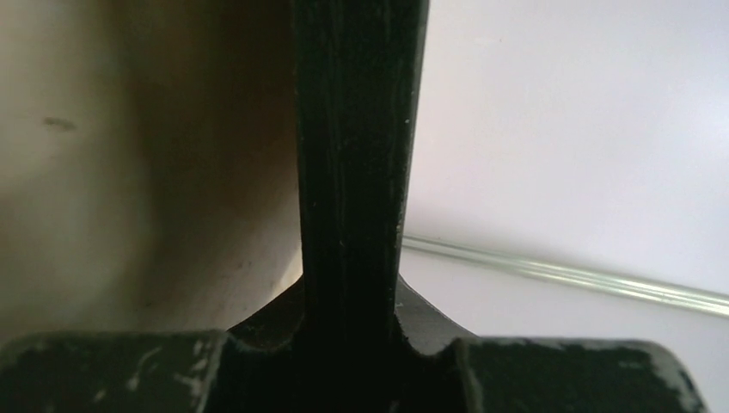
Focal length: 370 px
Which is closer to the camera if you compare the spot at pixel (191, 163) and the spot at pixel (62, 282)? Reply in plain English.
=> The spot at pixel (62, 282), it seems.
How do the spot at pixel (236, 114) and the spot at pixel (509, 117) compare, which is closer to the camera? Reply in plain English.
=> The spot at pixel (236, 114).
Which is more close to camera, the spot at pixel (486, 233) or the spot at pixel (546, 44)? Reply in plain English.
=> That's the spot at pixel (546, 44).
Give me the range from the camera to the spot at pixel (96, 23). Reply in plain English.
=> Approximately 0.061 m.
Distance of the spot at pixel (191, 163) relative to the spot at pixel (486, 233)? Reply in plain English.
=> Approximately 0.711 m.
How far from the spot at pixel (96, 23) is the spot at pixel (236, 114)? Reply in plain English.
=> Roughly 0.054 m in a straight line.
